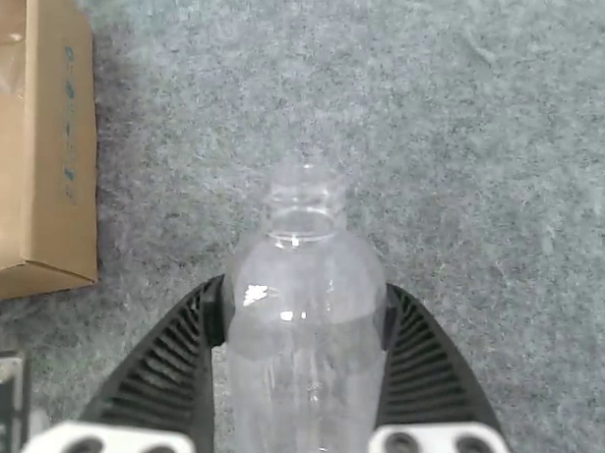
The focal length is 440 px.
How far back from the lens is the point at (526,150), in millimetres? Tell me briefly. The point at (526,150) is at a depth of 229 millimetres.
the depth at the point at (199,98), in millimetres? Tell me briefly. Looking through the camera, the point at (199,98) is about 259 millimetres away.
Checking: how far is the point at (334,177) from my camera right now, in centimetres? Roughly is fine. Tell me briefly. The depth of the point at (334,177) is 23 centimetres.
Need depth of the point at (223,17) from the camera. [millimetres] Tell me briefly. The camera sees the point at (223,17) at a depth of 278 millimetres.
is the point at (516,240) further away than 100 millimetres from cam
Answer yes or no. yes
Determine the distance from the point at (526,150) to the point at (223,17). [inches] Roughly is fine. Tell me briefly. The point at (526,150) and the point at (223,17) are 8 inches apart.
